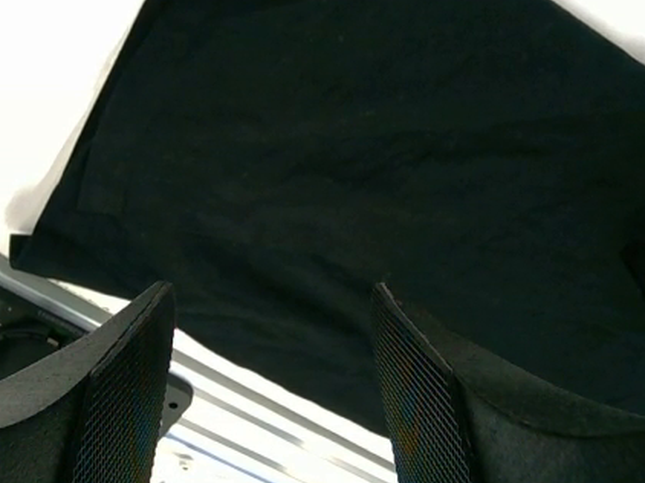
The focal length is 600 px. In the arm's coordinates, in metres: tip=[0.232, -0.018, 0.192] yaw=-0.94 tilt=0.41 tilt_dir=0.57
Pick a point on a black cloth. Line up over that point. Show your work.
Black cloth: pixel (341, 107)
Going straight down, the gripper lands at: (265, 105)
Gap right in the image ≈ 0.039 m
Gap up in the image ≈ -0.001 m
Image right, in the arm's axes = (cos(yaw), sin(yaw)) = (cos(-0.94), sin(-0.94)) = (0.590, -0.808)
Image up, in the arm's axes = (-sin(yaw), cos(yaw)) = (0.808, 0.590)
Move = gap right × image right + gap up × image up = 0.039 × (0.590, -0.808) + (-0.001) × (0.808, 0.590) = (0.022, -0.032) m
New position = tip + move = (0.232, -0.018) + (0.022, -0.032) = (0.254, -0.050) m
Distance to move = √(0.022² + (-0.032)²) = 0.039 m
Lined up to begin with (within 0.02 m)? 0.039 ≥ 0.02, so no
